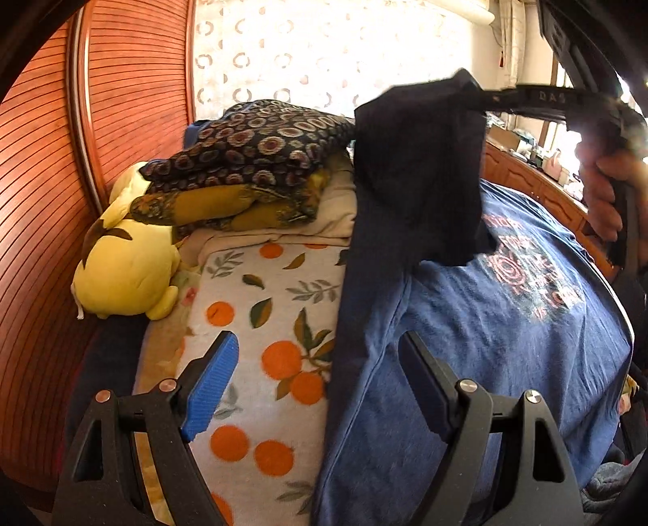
the spot at (177, 328) depth (from camera) ... 0.398 m
the blue T-shirt seen at (478, 348) z-depth ... 0.144 m
the spot at (198, 85) depth ... 1.376 m
3D distance between the orange-print blanket seen at (259, 323) and the yellow plush toy seen at (125, 275) ... 0.326 m
depth of the orange-print blanket seen at (259, 323) ... 0.154 m
the faded red printed design seen at (530, 275) distance from viewpoint ... 0.208 m
nearest pick (the yellow plush toy seen at (125, 275), the spot at (212, 449)) ... the spot at (212, 449)
